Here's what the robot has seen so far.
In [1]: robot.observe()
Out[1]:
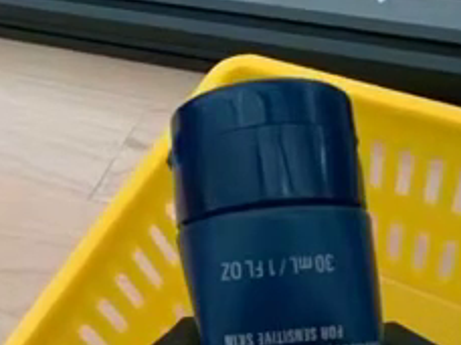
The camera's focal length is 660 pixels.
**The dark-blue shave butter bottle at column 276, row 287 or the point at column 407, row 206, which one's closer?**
the dark-blue shave butter bottle at column 276, row 287

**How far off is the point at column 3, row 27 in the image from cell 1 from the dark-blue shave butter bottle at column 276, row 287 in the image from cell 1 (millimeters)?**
approximately 244 mm

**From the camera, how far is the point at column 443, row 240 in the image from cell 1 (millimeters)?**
approximately 163 mm

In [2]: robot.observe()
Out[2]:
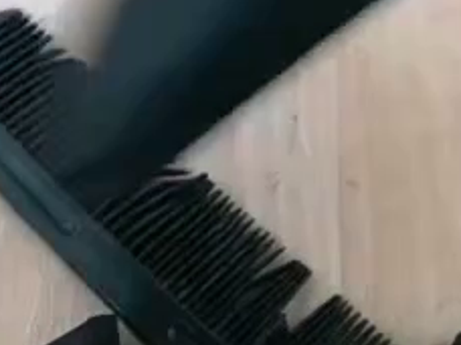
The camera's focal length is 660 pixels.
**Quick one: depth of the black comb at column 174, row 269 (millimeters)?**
approximately 109 mm

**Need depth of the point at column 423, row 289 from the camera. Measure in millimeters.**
approximately 114 mm

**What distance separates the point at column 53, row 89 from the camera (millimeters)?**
approximately 122 mm

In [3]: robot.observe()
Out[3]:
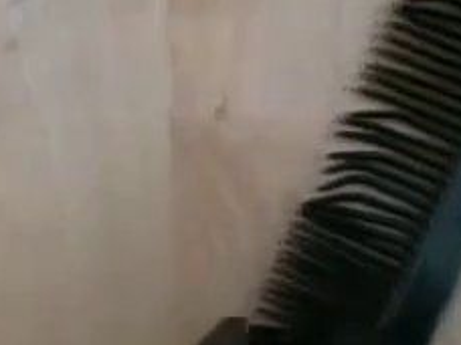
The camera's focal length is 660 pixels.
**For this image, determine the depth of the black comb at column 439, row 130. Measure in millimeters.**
approximately 109 mm

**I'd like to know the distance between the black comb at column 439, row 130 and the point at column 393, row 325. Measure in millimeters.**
approximately 33 mm

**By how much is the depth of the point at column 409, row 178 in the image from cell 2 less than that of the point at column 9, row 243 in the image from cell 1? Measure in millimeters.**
94 mm

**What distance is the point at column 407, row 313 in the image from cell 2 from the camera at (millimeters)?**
approximately 112 mm

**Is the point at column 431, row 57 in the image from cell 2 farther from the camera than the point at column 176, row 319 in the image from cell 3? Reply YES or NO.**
YES

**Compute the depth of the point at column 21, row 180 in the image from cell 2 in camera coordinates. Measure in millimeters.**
approximately 113 mm

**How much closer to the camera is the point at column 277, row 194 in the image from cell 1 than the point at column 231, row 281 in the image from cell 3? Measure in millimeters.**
28 mm

